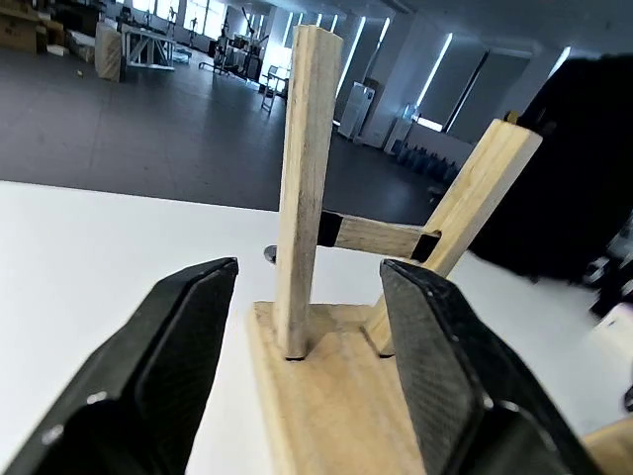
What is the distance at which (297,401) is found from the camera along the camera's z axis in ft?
0.648

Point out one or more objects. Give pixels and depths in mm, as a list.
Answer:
- seat board [326,416]: 195 mm

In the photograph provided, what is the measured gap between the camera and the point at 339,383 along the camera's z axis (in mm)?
220

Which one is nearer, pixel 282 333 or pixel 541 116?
pixel 282 333

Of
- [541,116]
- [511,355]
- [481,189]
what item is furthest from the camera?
[541,116]

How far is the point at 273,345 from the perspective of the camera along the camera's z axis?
232 millimetres

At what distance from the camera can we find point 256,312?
265 mm

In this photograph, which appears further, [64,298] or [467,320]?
[64,298]

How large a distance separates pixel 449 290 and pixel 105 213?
1.261 ft

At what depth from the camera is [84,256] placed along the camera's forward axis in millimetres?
277

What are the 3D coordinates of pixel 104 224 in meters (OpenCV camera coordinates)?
(-0.230, -0.032, 0.323)

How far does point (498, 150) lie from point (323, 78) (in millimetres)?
116

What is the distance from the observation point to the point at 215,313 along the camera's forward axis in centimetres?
8.2

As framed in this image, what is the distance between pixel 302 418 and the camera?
0.620 feet

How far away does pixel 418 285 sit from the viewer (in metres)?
0.073

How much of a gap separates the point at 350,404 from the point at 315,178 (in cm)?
15.4

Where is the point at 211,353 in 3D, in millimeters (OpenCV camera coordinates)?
(-28, 26, 79)

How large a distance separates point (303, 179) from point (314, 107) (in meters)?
0.037
